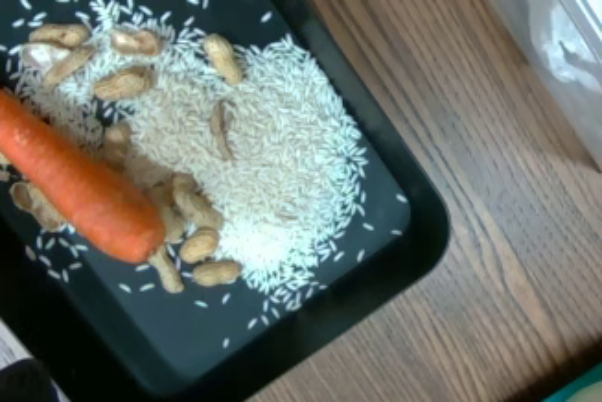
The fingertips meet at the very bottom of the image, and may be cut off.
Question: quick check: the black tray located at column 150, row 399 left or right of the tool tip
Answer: left

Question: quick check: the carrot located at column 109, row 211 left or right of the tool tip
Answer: left

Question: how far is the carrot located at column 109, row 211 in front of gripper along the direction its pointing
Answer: 15.6 cm

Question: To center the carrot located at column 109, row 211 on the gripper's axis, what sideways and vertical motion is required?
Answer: 10.1 cm left; 5.3 cm down

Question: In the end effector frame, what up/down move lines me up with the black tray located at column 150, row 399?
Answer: 16.0 cm down

